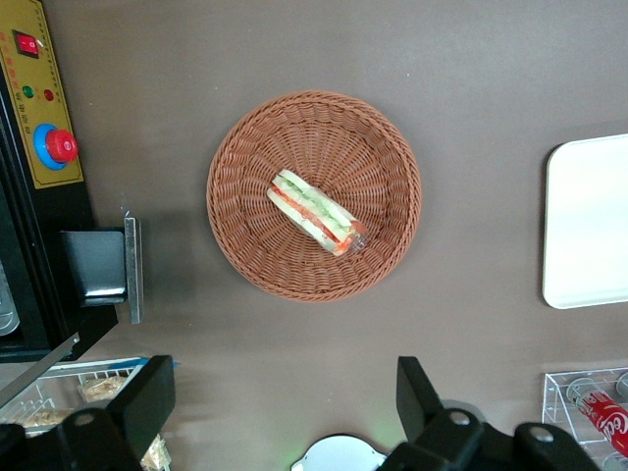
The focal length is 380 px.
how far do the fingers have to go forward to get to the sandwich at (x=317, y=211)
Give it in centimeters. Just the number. 32.8
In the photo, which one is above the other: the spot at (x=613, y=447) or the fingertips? the fingertips
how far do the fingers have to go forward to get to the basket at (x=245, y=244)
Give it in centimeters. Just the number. 40.7
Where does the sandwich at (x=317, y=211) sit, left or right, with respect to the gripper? right
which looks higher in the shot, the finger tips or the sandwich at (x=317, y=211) the sandwich at (x=317, y=211)
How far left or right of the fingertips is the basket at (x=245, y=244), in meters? 0.091 to the left
